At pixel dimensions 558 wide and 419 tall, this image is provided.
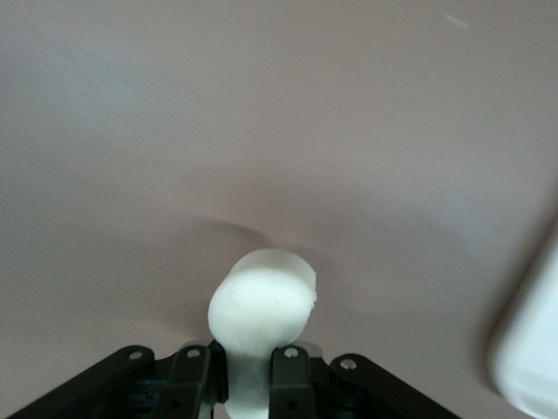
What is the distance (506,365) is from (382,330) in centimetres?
7.5

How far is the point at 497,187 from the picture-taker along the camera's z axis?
0.178 meters

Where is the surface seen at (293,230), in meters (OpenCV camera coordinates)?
(0.006, 0.009, 0.175)

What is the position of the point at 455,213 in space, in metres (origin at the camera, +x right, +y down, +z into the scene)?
(0.093, 0.000, 0.179)

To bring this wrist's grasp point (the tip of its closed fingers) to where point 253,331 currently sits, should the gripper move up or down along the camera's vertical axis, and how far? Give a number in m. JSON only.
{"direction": "up", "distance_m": 0.021}

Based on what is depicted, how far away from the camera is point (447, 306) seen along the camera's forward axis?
0.188m

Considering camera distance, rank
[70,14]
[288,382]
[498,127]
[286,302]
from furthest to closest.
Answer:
[498,127] → [70,14] → [286,302] → [288,382]

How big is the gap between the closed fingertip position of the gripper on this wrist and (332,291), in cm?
4.6

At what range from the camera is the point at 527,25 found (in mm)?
165

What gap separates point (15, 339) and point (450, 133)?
0.249 meters

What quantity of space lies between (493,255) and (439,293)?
0.119ft

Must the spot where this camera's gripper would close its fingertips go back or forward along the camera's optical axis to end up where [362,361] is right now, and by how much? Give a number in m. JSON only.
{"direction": "back", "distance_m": 0.052}

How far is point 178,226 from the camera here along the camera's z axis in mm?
170

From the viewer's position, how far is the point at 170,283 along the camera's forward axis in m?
0.175

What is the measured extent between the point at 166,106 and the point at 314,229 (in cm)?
9.4

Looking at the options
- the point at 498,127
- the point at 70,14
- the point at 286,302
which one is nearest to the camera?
the point at 286,302

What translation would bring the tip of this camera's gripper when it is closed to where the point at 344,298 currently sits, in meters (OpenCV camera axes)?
(0.044, -0.016, 0.019)

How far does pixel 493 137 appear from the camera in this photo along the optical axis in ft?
0.568

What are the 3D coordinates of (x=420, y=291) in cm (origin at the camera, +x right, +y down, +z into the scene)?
(7.6, 4.3, 18.5)

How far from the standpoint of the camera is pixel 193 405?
0.088m

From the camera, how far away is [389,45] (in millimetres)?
162

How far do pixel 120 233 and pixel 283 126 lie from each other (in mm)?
97

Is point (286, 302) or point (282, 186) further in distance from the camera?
point (282, 186)

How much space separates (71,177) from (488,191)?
0.697 ft

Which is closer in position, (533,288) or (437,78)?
(437,78)

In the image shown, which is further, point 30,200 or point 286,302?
point 30,200

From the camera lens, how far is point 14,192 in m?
0.162
